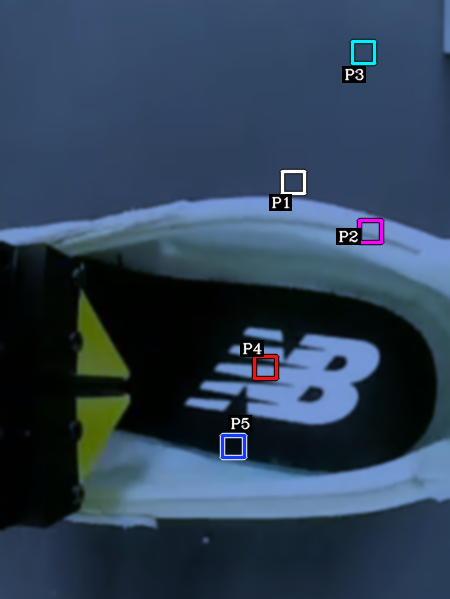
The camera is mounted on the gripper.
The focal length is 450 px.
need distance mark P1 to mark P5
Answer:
Around 0.119 meters.
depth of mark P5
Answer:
Around 0.130 meters.
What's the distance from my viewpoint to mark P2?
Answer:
Around 0.099 meters.
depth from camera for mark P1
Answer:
Around 0.195 meters.
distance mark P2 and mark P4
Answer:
Around 0.054 meters.
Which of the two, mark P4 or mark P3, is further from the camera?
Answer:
Mark P3.
